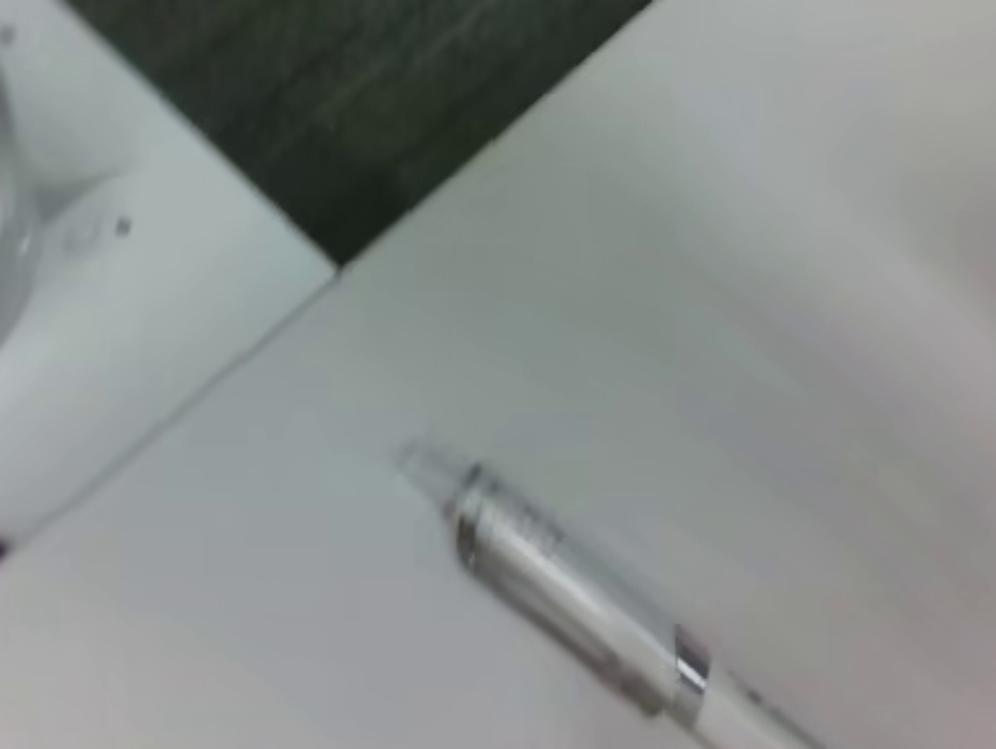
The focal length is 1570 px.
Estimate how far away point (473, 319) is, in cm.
29.2
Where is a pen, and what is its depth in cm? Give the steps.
Pixel: (514, 546)
Endpoints: (629, 698), (685, 629)
Span in pixels = sqrt((685 - 629)^2 + (698 - 629)^2) = 89 px
Physical span: about 1.5 cm
Distance = focal length * physical span / span in pixels = 1570 * 1.5 / 89 = 26.5 cm
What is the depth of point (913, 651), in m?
0.272
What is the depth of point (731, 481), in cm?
28.3
